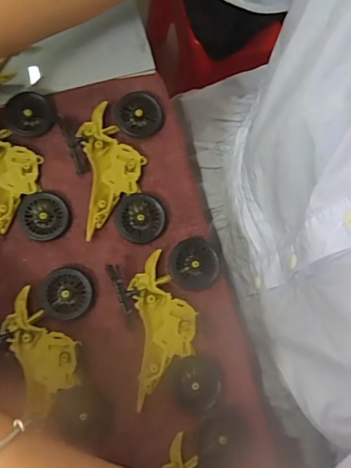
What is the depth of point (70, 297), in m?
0.321
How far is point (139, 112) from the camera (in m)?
0.350
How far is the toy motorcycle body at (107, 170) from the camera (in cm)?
34.4
